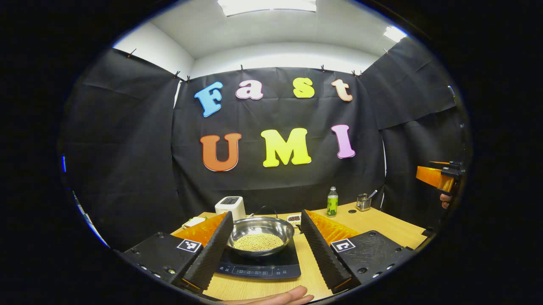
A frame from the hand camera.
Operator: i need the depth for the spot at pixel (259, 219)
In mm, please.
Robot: 469mm
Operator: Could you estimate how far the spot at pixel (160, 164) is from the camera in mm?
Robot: 734mm
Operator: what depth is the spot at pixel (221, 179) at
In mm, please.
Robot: 898mm
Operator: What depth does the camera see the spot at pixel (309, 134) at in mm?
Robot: 966mm
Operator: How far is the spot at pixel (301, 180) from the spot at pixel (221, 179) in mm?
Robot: 562mm
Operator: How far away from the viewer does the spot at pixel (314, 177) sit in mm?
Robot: 906mm
